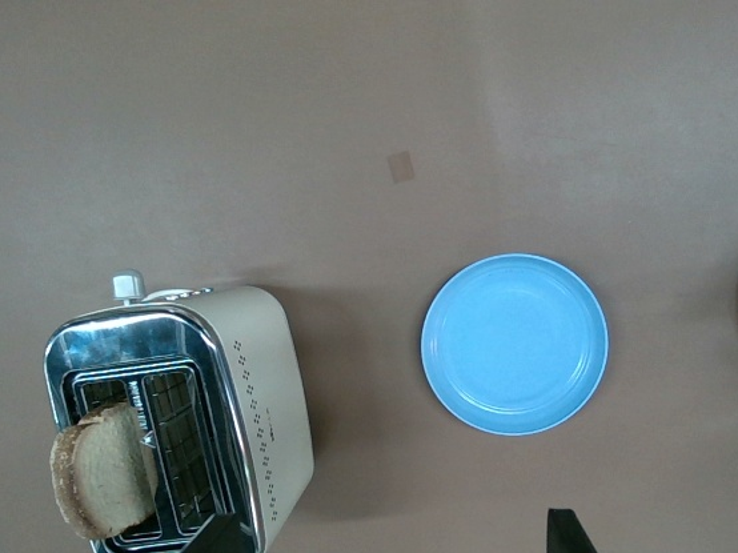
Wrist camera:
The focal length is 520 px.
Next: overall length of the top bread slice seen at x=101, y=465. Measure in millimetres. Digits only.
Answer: 96
